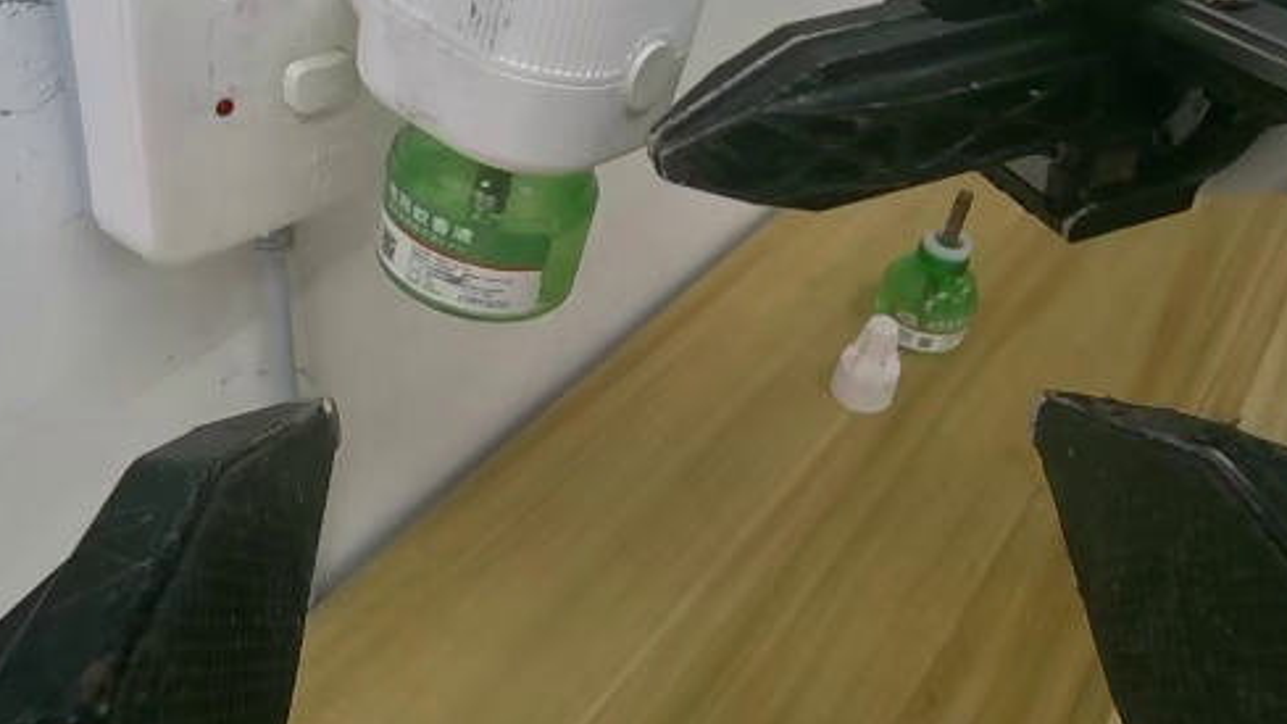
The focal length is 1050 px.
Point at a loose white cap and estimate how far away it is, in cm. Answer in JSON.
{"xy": [869, 362], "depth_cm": 45.4}
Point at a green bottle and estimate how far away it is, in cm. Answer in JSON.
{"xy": [485, 222], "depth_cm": 19.6}
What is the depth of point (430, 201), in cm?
19.8
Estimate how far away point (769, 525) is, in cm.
40.6
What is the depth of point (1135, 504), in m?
0.085
